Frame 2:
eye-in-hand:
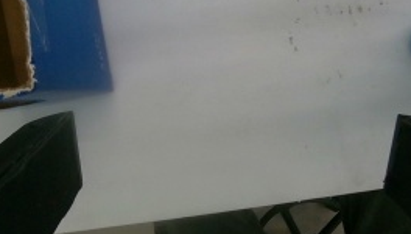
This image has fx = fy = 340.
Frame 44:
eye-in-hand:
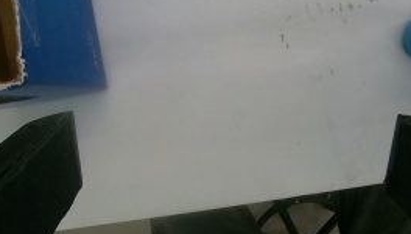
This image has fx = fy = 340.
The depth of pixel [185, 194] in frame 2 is 14 in.
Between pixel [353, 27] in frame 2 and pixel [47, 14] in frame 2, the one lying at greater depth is pixel [353, 27] in frame 2.
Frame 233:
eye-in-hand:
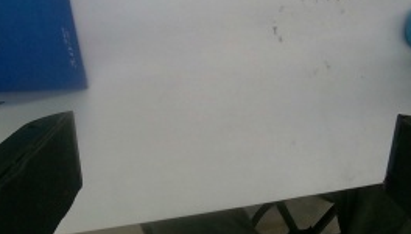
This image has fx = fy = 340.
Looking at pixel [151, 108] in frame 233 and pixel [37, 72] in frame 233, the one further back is pixel [151, 108] in frame 233.
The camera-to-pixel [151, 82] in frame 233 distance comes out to 12 in.
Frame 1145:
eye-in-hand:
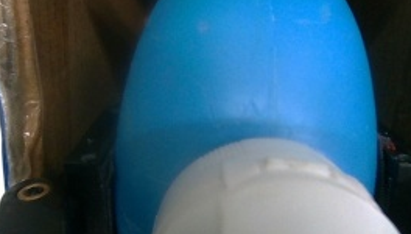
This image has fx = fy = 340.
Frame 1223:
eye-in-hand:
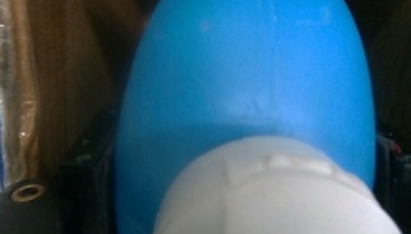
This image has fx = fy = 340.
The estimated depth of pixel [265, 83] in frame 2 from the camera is 13 in.
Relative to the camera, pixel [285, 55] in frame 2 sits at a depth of 13 in.
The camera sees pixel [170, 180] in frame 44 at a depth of 14 in.
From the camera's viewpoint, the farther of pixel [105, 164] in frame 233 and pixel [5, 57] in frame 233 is pixel [105, 164] in frame 233.
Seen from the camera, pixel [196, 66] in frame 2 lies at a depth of 13 in.
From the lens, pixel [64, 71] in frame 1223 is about 3 in away.
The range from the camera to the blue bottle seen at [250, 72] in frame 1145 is 3 in.
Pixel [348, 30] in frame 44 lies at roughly 13 in from the camera.
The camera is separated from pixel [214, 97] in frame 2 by 13 in.
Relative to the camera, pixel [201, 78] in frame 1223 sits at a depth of 3 in.
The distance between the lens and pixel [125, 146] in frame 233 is 13 in.
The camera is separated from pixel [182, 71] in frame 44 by 13 in.
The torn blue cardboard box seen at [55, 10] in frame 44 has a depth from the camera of 9 in.
